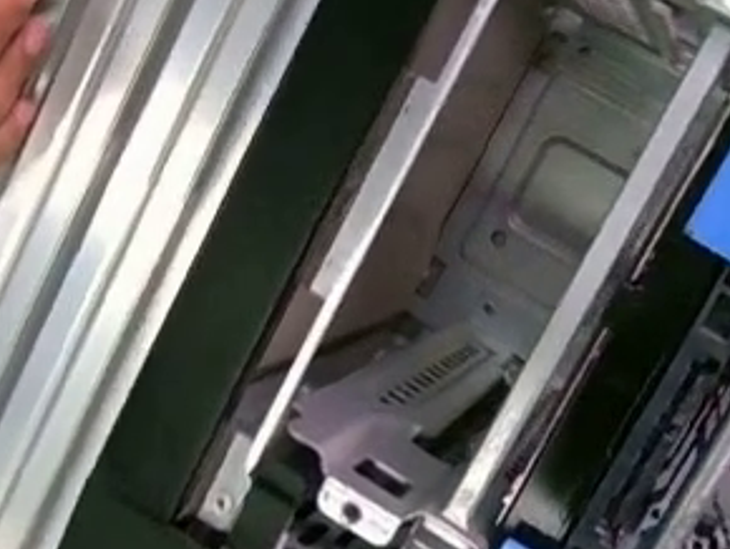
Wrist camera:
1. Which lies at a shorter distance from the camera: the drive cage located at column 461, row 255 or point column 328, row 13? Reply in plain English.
Closer: point column 328, row 13
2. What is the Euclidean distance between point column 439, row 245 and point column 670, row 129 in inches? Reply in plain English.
About 6.9 inches.
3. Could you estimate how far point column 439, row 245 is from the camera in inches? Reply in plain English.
Its depth is about 13.7 inches.
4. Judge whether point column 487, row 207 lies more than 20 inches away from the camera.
No
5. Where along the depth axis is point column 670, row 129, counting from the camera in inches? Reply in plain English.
Point column 670, row 129 sits about 6.9 inches away.
